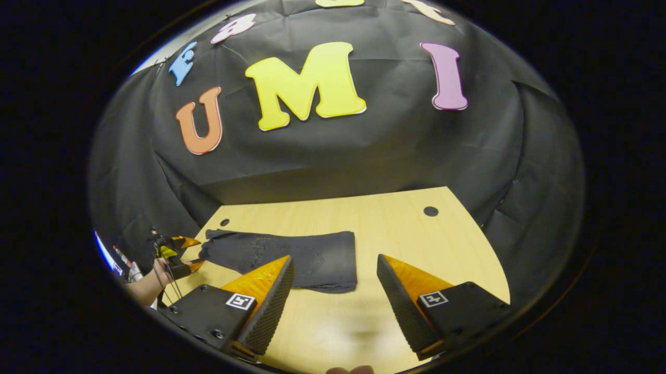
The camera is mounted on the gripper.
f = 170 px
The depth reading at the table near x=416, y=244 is 39.7 centimeters.
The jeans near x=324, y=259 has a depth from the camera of 39.4 centimeters.
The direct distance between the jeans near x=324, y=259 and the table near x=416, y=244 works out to 24.8 centimeters.
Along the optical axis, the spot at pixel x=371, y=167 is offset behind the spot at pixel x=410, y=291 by 47.2 centimeters.
